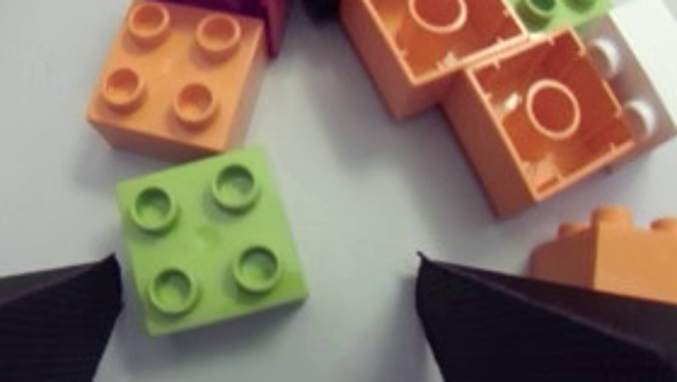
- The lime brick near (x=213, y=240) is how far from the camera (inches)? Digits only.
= 4.0
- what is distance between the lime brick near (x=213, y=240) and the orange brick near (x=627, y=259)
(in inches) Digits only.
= 3.1
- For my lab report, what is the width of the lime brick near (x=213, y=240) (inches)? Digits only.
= 1.2
